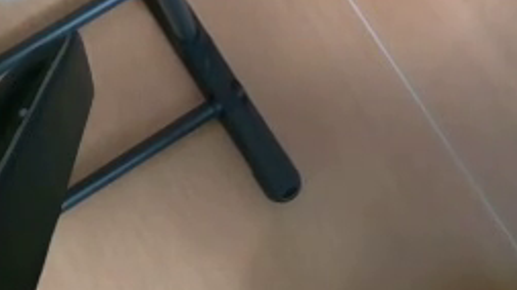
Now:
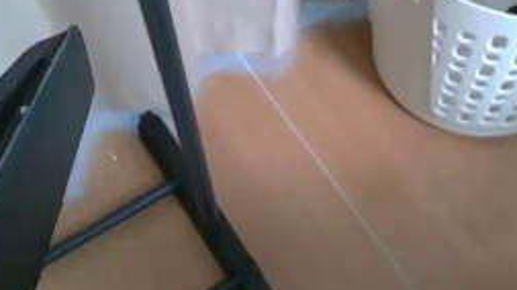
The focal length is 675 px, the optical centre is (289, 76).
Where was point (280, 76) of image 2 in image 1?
out of view
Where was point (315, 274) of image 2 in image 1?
[313, 97]
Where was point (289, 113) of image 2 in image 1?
out of view
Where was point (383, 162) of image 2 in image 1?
out of view
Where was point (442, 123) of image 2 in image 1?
out of view
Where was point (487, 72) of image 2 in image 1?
out of view
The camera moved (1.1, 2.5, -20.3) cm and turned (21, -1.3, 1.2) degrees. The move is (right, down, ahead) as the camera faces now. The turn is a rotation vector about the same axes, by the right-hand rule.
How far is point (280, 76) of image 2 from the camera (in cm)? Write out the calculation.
Same point in image 1: out of view, so can't triangulate
Depth by eye ~ 106.4 cm
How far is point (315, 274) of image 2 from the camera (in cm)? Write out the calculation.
Same point in image 1: (313, 97)
Lens distortion: small
Without the rotation = (313, 97) rotated by (-21, 1.3, -1.2) degrees = (334, 359)
Disparity in y = 359 - 274 = 85 px
Pixels from centre = 359 - 76 = 283 px
Depth = (focal length * move down - pixels from centre * move ahead) / disparity = (675 * 2.5 - 283 * (-20.3)) / 85 = (1687.5 - (-5744.9)) / 85 = 7432.4 / 85 = 87.4 cm
